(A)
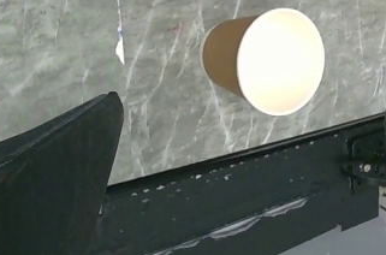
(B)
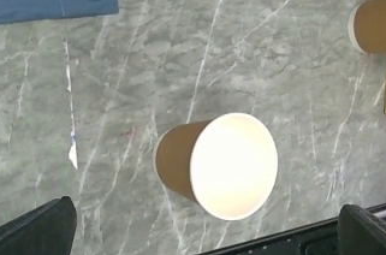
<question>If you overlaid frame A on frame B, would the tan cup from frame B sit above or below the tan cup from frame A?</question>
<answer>below</answer>
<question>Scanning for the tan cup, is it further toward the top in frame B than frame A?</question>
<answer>no</answer>
